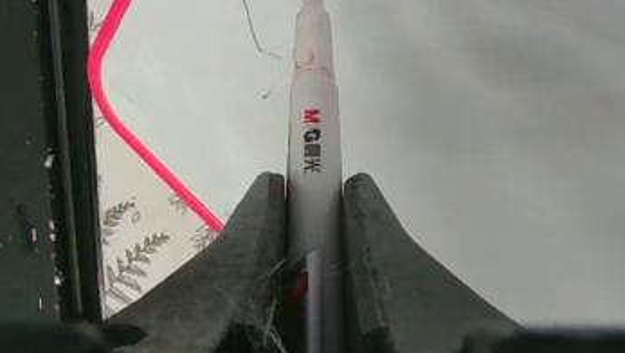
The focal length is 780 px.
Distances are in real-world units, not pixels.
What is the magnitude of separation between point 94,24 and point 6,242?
100 mm

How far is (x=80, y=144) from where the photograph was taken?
33.3 cm

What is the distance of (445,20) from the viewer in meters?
0.202

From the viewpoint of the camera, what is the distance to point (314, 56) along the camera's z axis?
15.8 cm

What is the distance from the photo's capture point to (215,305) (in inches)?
3.42

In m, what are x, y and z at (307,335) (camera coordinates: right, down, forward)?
(-0.001, 0.022, 0.113)

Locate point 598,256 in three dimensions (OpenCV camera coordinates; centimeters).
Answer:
(7.9, 2.2, 21.7)

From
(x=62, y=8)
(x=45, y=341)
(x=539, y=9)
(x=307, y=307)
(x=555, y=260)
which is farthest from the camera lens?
(x=62, y=8)

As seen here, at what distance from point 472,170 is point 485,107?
2.1 cm

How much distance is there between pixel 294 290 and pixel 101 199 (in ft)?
0.753

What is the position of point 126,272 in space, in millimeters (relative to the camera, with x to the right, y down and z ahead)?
(-78, 40, 333)

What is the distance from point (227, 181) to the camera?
0.280m

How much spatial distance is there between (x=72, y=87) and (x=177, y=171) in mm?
75

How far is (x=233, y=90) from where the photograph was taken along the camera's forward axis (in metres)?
0.255

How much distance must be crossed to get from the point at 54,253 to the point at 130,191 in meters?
0.041

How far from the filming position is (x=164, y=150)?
0.291 meters

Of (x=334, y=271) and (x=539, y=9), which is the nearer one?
(x=334, y=271)

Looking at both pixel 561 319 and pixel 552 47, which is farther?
pixel 561 319

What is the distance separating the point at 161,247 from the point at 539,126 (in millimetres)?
182

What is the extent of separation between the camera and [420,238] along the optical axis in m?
0.248

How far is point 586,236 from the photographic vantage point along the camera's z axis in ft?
0.705

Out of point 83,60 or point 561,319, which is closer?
point 561,319

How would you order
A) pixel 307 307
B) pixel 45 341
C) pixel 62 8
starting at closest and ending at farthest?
pixel 45 341, pixel 307 307, pixel 62 8
